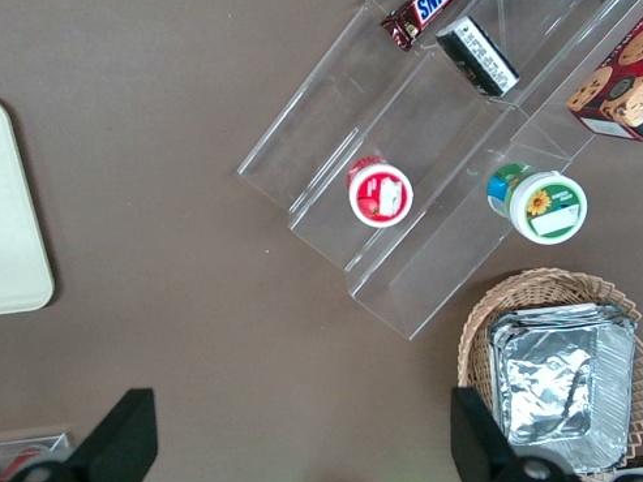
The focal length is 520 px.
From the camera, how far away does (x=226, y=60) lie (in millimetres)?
549

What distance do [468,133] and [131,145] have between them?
0.38 meters

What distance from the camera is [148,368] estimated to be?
658 mm

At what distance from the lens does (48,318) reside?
0.64 meters

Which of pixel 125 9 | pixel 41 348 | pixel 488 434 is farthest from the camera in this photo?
pixel 41 348

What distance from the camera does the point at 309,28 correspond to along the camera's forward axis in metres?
0.54

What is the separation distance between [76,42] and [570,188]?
0.50 m

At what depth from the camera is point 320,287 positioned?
0.63 metres

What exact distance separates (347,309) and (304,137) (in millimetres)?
215

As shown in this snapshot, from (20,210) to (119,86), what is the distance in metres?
0.18

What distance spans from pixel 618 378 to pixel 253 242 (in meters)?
0.45

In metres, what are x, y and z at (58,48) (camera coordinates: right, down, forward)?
(-0.275, -0.201, 0.544)

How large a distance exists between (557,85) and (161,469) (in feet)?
2.24

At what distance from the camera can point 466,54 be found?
40.5cm

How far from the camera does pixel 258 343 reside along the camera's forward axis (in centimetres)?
64.8

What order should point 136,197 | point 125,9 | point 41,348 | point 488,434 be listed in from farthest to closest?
point 41,348, point 136,197, point 125,9, point 488,434

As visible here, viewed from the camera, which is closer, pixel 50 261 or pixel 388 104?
pixel 388 104

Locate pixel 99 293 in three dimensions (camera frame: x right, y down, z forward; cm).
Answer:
(-26.1, 6.2, 62.7)

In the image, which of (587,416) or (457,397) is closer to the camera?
(457,397)

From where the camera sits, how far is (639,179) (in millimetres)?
589

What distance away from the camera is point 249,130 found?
1.875 feet

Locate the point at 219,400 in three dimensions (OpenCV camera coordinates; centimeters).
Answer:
(-12.8, 20.1, 67.1)

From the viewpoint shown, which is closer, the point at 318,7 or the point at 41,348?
the point at 318,7
